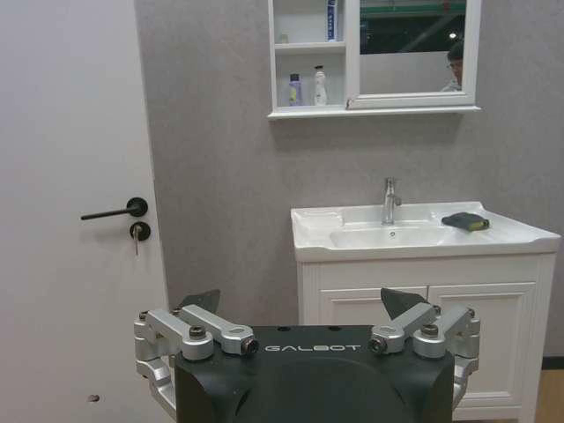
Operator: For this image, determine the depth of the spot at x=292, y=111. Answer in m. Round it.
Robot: 1.29 metres.
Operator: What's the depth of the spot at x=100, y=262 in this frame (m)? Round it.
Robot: 0.91 metres.
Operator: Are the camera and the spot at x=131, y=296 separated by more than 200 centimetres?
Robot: No.
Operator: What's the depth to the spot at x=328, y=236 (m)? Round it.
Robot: 1.30 metres.
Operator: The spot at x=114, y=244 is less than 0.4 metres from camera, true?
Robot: No.
